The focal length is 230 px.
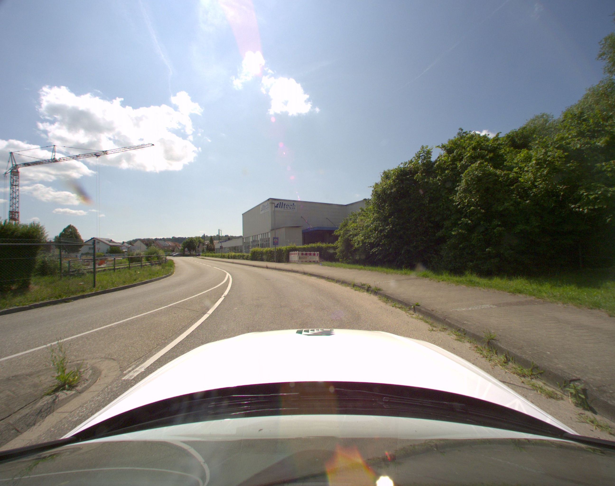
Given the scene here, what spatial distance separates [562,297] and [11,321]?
41.9 ft

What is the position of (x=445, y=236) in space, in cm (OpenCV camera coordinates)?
(658, -24, 1129)

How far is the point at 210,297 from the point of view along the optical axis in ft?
23.3

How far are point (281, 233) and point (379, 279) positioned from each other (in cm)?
2345

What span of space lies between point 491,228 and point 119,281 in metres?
16.6

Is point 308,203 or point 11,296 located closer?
point 11,296

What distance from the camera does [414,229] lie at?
12507mm

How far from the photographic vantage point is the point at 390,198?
1218 cm

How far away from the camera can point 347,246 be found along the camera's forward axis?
17701mm

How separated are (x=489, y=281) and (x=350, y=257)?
567 inches

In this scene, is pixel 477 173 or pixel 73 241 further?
pixel 73 241

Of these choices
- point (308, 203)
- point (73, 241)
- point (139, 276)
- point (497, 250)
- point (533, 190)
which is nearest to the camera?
point (533, 190)

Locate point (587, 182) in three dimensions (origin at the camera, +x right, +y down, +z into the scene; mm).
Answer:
(8035, -1708, 6710)

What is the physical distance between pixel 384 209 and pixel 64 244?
48.1 feet

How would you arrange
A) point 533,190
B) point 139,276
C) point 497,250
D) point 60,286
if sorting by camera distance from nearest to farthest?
point 533,190, point 497,250, point 60,286, point 139,276

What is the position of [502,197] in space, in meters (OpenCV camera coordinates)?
(6.86, -1.56, 8.28)

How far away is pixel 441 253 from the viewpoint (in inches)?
427

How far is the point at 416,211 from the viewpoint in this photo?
467 inches

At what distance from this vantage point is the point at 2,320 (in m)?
5.81

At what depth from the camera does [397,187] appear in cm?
1151

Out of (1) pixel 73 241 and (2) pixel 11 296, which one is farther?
(1) pixel 73 241

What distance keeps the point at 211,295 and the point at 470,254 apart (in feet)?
33.2

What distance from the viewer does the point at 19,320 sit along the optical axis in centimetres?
570
